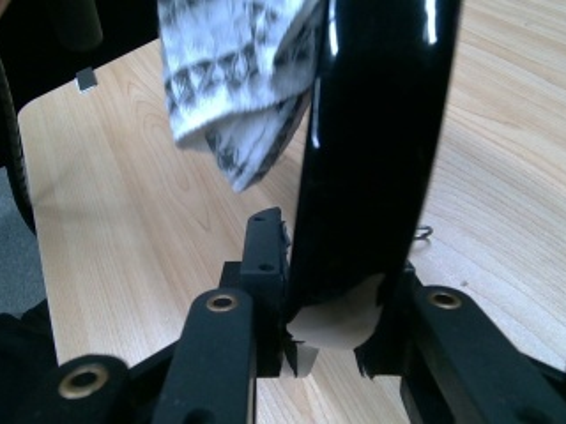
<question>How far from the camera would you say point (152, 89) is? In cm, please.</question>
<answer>41 cm</answer>
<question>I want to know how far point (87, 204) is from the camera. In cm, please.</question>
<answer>32 cm</answer>
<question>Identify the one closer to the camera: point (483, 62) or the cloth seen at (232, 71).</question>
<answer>The cloth seen at (232, 71)</answer>
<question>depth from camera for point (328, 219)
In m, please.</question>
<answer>0.05 m</answer>
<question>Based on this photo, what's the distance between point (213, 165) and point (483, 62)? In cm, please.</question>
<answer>25 cm</answer>
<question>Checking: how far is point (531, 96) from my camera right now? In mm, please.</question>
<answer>295 mm</answer>
